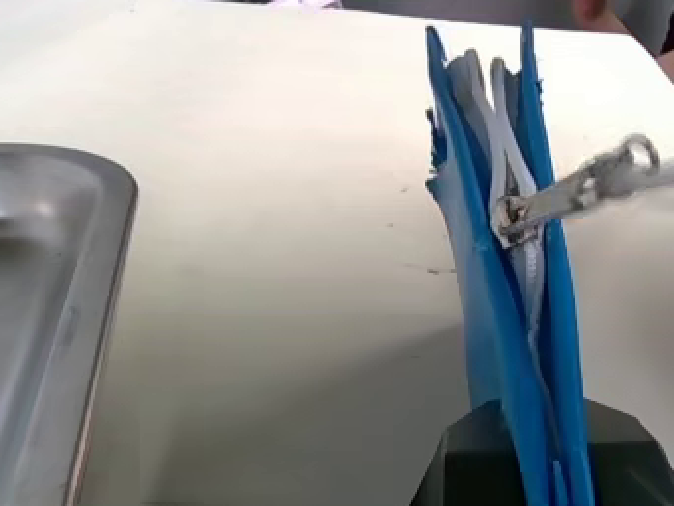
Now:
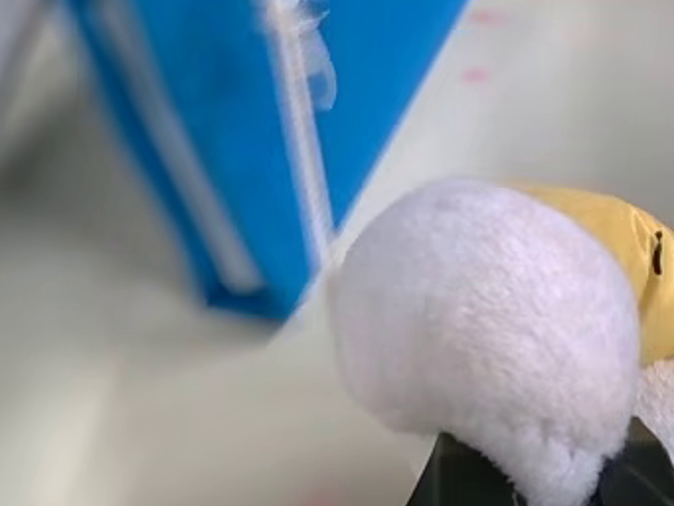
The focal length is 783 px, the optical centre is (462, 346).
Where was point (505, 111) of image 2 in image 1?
hidden
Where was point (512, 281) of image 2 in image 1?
out of view
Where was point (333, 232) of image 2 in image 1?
out of view
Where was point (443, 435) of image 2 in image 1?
on the gripper
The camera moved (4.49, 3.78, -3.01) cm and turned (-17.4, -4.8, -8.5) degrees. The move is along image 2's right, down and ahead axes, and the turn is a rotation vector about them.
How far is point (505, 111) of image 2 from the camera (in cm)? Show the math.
Match in image 1: hidden, so can't triangulate
Depth by eye ≈ 22.8 cm
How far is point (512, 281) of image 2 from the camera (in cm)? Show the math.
Match in image 1: out of view, so can't triangulate
Depth by eye ≈ 7.6 cm
